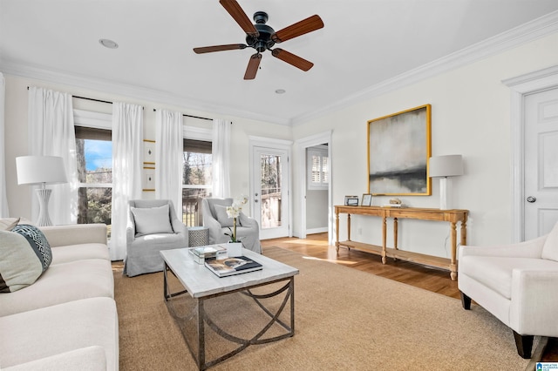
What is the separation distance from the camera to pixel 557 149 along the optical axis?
2543mm

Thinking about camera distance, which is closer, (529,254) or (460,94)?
(529,254)

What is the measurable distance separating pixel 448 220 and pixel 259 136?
378 cm

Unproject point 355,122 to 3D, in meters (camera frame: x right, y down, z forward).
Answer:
(1.32, -1.09, 4.55)

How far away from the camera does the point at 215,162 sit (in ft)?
16.0

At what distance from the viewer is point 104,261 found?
211 cm

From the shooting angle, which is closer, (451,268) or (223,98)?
(451,268)

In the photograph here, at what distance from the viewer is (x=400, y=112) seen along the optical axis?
3.81m

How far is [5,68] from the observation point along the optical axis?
3.30 metres

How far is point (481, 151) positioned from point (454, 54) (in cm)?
121

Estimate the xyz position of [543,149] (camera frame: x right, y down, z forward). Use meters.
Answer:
(2.64, -0.36, 2.62)

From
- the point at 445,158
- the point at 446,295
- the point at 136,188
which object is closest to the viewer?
the point at 446,295

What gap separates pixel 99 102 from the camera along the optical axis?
3928 millimetres

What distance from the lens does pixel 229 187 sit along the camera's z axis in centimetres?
499

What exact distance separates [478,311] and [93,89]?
5.29 metres

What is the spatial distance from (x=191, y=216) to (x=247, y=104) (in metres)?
2.31

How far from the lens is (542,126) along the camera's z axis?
8.63ft

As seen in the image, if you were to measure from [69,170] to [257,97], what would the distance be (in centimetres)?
301

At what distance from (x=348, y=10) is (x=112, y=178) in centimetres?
379

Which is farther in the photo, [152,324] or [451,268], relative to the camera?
[451,268]

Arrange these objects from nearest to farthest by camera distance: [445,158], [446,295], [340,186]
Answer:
[446,295], [445,158], [340,186]

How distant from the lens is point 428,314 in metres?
2.13

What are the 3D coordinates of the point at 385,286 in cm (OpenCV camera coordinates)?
(112, 106, 275)
